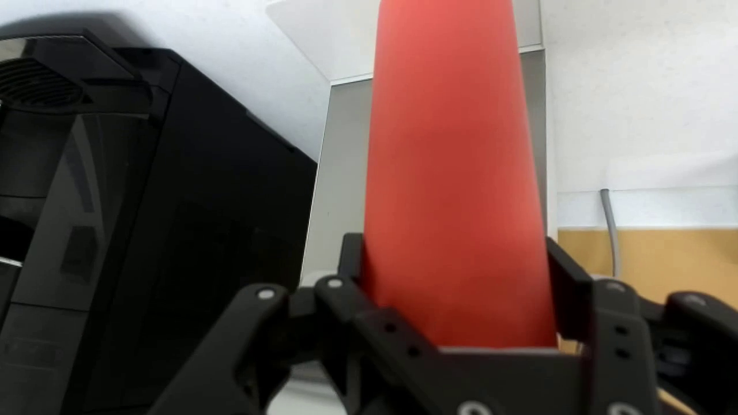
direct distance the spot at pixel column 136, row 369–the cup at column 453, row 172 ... 338 millimetres
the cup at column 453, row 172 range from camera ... 142 millimetres
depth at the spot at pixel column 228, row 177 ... 451 millimetres
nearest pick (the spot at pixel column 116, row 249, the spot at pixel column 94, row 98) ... the spot at pixel column 116, row 249
